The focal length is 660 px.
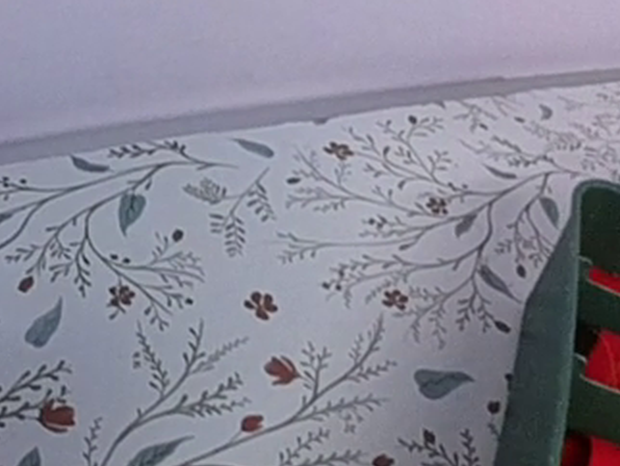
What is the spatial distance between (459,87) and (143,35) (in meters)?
0.29

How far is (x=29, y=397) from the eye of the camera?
10.50 inches

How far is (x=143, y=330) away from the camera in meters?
0.31

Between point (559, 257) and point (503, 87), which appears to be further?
point (503, 87)

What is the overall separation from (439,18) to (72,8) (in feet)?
0.95

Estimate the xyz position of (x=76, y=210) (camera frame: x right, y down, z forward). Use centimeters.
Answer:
(-13.1, -1.2, 35.2)

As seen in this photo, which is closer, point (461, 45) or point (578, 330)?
point (578, 330)

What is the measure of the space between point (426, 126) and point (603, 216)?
18.0 centimetres

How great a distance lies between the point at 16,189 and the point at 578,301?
30.9 centimetres

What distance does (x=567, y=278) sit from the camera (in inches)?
10.97

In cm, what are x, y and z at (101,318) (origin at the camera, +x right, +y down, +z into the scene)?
(-10.0, 4.2, 30.5)

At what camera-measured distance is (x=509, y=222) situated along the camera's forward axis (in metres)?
0.42

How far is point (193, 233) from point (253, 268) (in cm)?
3.9

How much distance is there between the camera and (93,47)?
377mm

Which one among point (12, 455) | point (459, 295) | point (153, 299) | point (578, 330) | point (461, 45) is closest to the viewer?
point (12, 455)

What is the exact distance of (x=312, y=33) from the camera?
0.45 metres

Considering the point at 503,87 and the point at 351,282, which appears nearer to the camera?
the point at 351,282

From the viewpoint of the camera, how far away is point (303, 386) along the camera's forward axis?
304 millimetres

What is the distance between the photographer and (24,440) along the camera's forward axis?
0.25 metres

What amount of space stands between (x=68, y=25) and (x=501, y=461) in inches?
13.11

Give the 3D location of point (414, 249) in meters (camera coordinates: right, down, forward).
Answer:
(0.062, 0.010, 0.387)

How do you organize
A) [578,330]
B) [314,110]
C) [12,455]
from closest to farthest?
[12,455], [578,330], [314,110]

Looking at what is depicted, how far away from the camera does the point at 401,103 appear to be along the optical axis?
1.691ft
